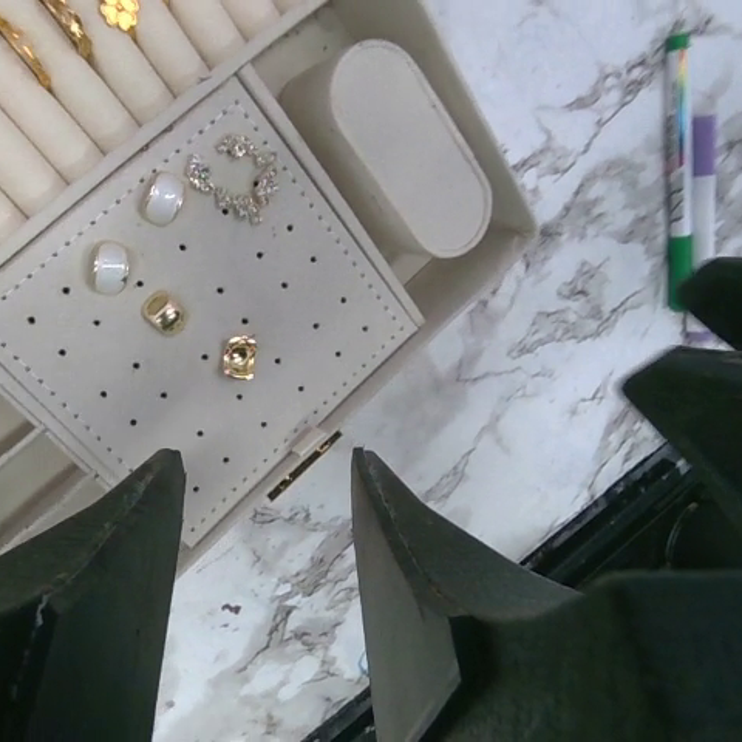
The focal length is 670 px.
the green-and-white marker pen near <680, 169> fingertip range: 12.3 inches
